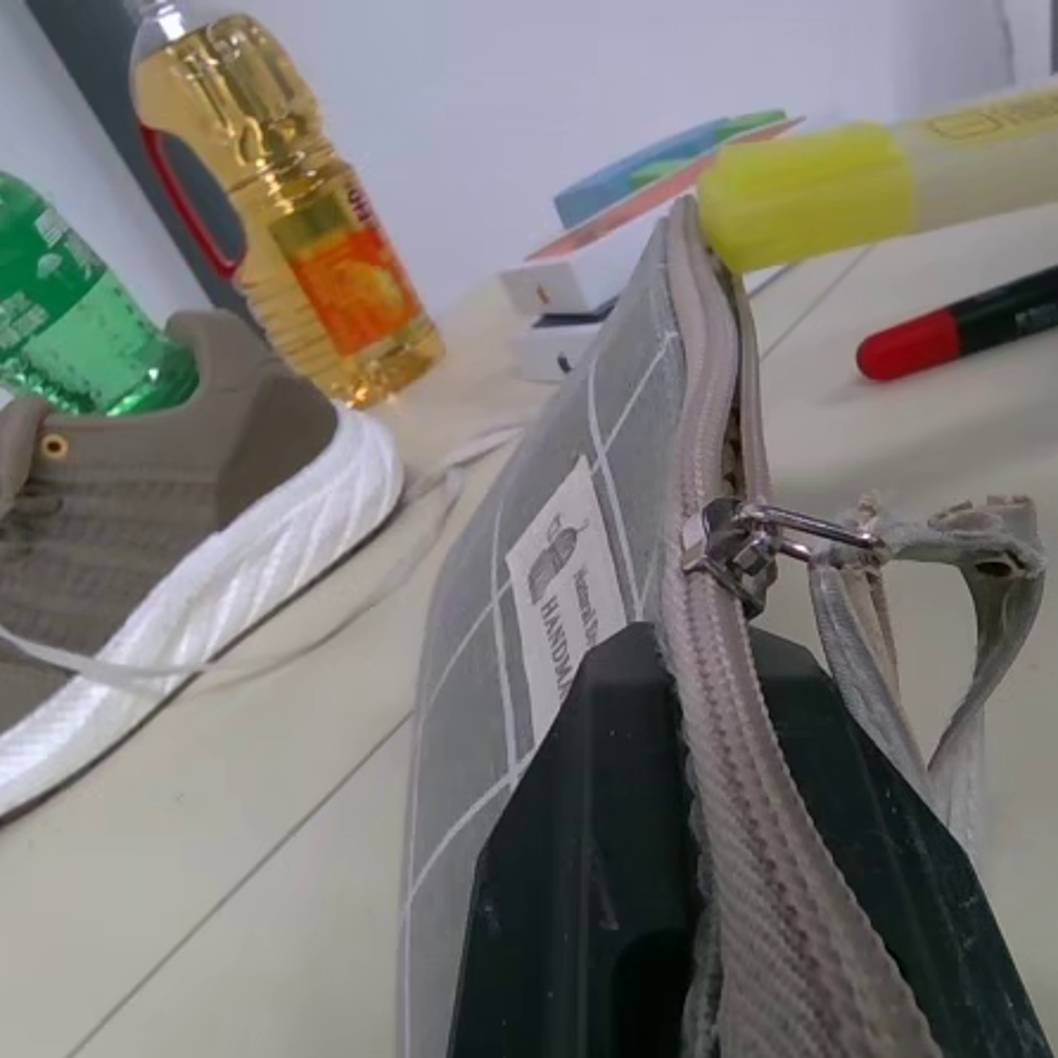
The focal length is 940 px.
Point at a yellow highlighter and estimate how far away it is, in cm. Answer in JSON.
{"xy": [805, 195], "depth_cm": 16.2}
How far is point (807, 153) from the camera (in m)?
0.16
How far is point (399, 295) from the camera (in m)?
0.57
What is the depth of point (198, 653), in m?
0.35
